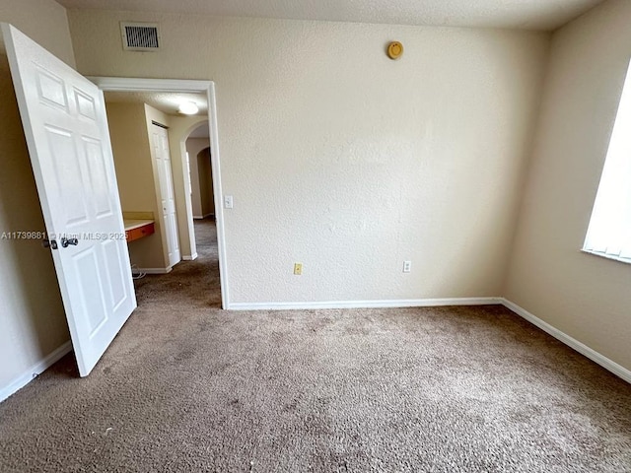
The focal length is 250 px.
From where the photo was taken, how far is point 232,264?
2467 mm

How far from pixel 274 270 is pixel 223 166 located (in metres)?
1.08

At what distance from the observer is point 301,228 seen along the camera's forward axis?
2.44 metres

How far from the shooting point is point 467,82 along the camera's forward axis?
2.24 metres

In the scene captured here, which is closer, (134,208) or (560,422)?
(560,422)

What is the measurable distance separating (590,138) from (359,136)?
172 cm

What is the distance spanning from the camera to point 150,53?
2041 mm

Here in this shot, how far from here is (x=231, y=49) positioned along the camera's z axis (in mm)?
2072

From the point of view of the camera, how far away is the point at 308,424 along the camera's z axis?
1.37 m

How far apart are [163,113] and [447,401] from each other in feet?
14.6

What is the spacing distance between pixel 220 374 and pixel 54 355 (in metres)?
1.25

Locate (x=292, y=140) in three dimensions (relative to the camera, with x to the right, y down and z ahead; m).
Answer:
(-0.21, -0.86, 2.25)

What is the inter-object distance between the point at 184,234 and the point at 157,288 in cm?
125

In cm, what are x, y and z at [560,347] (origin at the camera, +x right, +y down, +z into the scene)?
(198, 90, 204)

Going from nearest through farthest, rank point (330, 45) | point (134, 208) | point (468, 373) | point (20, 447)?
1. point (20, 447)
2. point (468, 373)
3. point (330, 45)
4. point (134, 208)

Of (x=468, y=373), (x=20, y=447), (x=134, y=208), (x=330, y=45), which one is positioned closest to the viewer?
(x=20, y=447)

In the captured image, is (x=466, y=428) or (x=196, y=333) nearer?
(x=466, y=428)

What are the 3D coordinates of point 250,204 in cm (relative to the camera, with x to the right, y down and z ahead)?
(-60, -30, 235)

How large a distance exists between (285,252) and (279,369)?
41.2 inches

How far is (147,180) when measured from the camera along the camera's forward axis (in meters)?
3.27

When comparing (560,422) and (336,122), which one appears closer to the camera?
(560,422)

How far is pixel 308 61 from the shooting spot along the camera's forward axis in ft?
7.00

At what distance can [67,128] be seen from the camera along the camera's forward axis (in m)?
1.64
